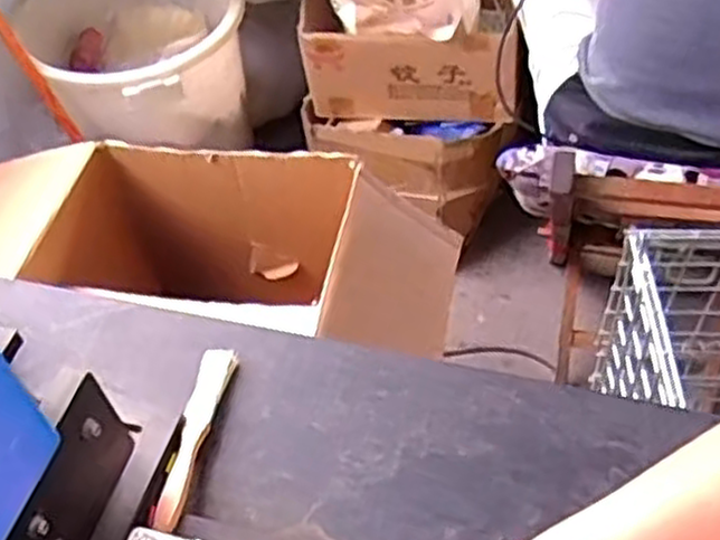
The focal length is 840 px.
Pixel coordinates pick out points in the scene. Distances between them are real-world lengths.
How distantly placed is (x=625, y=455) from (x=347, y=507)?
0.189m

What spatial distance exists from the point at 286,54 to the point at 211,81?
0.359m

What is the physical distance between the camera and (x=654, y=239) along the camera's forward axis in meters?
0.902

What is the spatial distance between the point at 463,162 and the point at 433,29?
0.241 metres

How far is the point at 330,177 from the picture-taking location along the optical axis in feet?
3.985

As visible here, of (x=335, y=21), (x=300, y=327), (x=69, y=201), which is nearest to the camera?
(x=300, y=327)

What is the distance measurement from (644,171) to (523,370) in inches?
22.30

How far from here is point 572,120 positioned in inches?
43.82

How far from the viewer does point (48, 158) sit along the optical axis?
1250 mm

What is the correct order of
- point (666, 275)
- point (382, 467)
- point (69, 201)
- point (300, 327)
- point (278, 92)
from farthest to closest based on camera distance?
point (278, 92) → point (69, 201) → point (300, 327) → point (666, 275) → point (382, 467)

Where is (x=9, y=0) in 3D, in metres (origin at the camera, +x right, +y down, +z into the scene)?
(-0.620, -0.477, 1.524)

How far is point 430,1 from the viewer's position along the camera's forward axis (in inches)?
52.05

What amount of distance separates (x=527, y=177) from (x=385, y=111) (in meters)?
0.497

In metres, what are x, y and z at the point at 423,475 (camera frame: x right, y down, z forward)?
(0.042, 0.137, 0.559)

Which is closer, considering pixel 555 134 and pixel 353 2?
pixel 555 134

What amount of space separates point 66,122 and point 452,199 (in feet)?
2.257

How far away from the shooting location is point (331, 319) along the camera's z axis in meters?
1.030

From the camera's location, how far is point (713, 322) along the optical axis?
102.7 cm

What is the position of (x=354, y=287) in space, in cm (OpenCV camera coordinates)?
(-0.6, 2.3, 105.8)

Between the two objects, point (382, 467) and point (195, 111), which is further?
point (195, 111)

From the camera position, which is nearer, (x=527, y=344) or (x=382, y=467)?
(x=382, y=467)

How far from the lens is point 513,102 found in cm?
137.7

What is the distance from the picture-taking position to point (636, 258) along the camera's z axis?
89.4 cm
